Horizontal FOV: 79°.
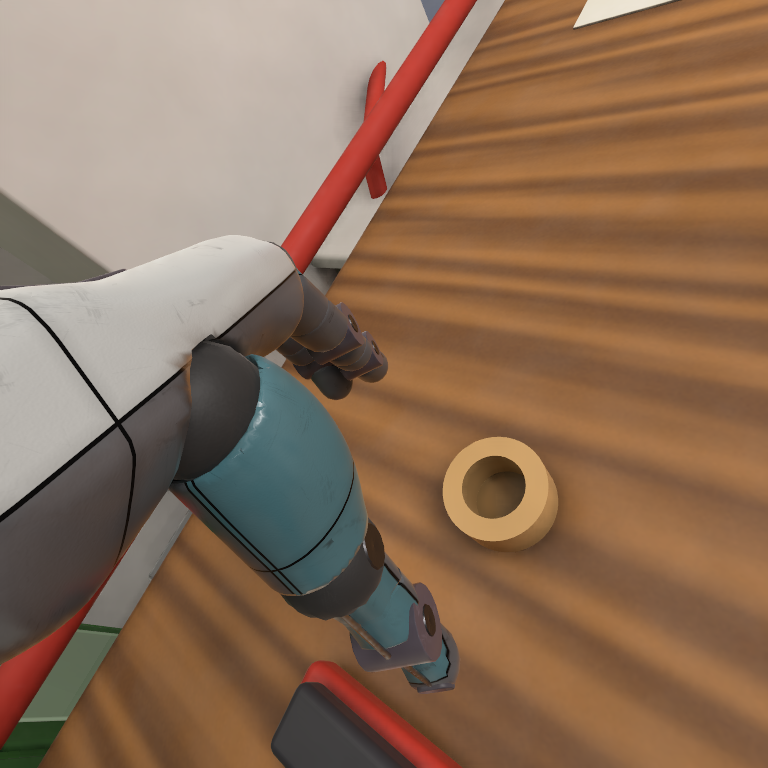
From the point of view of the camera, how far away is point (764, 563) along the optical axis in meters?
0.229

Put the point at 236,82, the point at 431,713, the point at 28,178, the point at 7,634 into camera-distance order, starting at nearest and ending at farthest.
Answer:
the point at 7,634 < the point at 431,713 < the point at 28,178 < the point at 236,82

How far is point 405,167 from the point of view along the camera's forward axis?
1.878 feet

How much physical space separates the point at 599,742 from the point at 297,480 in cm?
23.3

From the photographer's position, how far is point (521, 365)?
352mm

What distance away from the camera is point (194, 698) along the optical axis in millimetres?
345

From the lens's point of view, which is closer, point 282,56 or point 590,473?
point 590,473

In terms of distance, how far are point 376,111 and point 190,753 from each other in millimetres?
642

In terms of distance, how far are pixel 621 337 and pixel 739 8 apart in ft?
1.212

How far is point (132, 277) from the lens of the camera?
9.3 cm

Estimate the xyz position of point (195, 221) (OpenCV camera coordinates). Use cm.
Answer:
(-23.4, -20.2, 57.9)

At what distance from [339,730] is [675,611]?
0.181 metres

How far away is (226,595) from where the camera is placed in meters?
0.378

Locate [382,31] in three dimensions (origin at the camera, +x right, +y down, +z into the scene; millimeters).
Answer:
(-2, -565, 747)

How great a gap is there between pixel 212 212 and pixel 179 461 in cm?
58.4

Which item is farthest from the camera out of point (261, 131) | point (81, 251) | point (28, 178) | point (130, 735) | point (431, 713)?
point (261, 131)

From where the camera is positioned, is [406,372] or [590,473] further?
[406,372]

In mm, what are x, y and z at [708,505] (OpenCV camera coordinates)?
(176, 66, 252)

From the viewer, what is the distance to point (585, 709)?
0.234 meters

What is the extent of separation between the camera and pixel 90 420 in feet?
0.229

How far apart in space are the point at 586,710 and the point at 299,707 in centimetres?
14.9

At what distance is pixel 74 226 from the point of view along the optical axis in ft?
1.591

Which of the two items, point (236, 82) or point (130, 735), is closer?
point (130, 735)
